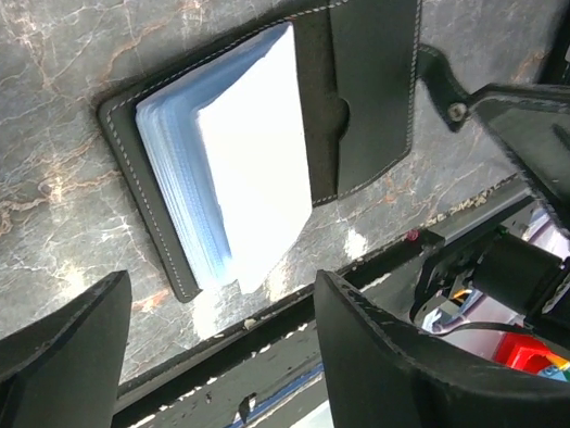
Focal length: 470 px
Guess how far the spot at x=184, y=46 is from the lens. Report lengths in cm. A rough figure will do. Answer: 16
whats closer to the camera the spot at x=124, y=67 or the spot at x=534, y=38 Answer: spot at x=124, y=67
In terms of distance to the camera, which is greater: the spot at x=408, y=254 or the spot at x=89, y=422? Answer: spot at x=408, y=254
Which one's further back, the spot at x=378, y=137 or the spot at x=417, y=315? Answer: spot at x=417, y=315
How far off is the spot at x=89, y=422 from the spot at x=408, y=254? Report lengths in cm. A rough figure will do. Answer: 33
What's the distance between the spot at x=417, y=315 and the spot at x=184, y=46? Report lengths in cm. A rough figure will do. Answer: 36
